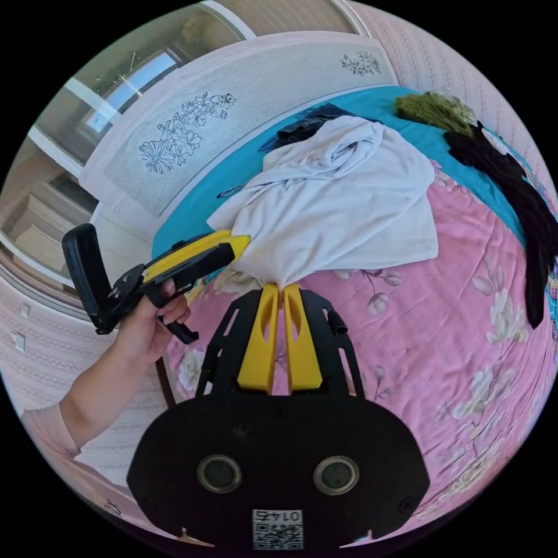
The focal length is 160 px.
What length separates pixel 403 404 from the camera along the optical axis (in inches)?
6.21

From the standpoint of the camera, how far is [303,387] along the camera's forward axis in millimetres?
58

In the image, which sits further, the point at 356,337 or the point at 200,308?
the point at 200,308

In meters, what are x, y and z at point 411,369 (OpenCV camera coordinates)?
(0.187, 0.120, 0.171)

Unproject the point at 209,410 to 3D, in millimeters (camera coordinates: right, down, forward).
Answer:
(-24, 42, 43)

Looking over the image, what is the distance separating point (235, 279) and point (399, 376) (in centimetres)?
32.9

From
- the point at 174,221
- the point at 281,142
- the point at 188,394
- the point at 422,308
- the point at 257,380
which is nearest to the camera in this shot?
the point at 257,380

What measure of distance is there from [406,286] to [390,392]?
0.522 feet

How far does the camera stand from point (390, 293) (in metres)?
0.214

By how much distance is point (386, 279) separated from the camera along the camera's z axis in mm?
222

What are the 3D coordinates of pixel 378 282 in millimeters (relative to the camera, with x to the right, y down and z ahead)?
(151, -4, 226)

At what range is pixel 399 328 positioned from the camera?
0.643 ft

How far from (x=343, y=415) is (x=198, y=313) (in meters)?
0.383

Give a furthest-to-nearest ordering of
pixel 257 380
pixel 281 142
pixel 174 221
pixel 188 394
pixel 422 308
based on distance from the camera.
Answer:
1. pixel 174 221
2. pixel 281 142
3. pixel 188 394
4. pixel 422 308
5. pixel 257 380

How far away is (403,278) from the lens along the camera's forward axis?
0.693ft

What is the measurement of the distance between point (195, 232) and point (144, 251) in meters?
0.540

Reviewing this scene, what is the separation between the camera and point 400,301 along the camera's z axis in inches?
8.06

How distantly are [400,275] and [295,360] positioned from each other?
0.774ft

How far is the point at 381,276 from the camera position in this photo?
22.6cm

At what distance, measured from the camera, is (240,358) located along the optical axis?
68 mm

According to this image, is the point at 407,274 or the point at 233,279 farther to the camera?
the point at 233,279

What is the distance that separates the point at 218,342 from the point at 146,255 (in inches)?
39.35

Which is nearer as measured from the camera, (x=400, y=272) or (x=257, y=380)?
(x=257, y=380)
